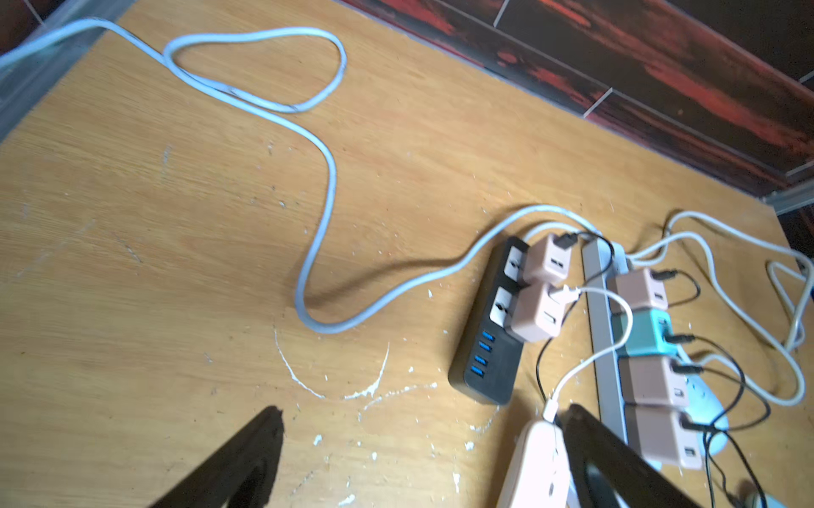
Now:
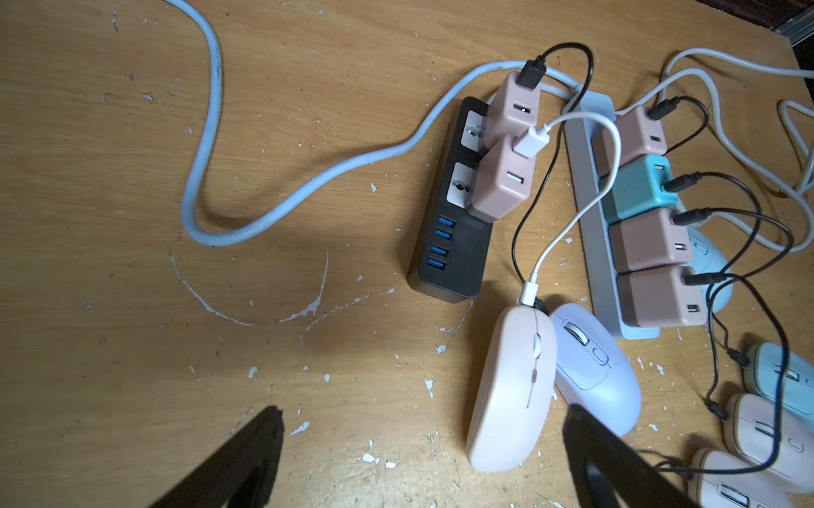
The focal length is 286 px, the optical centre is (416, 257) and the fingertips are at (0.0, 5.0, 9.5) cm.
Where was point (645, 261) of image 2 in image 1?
[649, 399]
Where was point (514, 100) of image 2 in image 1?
[551, 255]
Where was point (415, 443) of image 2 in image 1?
out of view
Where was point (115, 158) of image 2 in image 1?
[251, 246]
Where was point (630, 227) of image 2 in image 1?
[636, 365]
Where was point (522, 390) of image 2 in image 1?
[540, 499]
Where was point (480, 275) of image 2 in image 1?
[511, 387]
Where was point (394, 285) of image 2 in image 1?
[437, 380]
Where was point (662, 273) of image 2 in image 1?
[663, 413]
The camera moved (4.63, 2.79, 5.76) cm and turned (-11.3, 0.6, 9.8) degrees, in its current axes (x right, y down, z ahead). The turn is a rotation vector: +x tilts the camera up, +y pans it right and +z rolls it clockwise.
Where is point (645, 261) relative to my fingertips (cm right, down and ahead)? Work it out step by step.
Match in image 1: (649, 399)
Lens distortion: small, but non-square pixels can throw off triangulation
Estimated depth ~ 21.8 cm
Right of the camera = (x - centre x) * depth / focal length = (645 - 416) * 21.8 / 286 = 17.5 cm
Down from the camera = (y - centre y) * depth / focal length = (261 - 257) * 21.8 / 286 = 0.3 cm
Offset = (right, down, depth) - fingertips = (17.5, 0.3, 21.8) - (0.0, 5.0, 9.5) = (17.5, -4.7, 12.3) cm
Between the fingers? no
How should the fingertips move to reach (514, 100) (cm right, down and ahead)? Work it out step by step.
Match in image 1: (551, 255)
Lens distortion: small, but non-square pixels can throw off triangulation
Estimated depth ~ 19.3 cm
Right of the camera ~ 6.6 cm
Down from the camera ~ -9.9 cm
Offset = (right, down, depth) - fingertips = (6.6, -9.9, 19.3) - (0.0, 5.0, 9.5) = (6.6, -14.9, 9.8) cm
Between the fingers? no
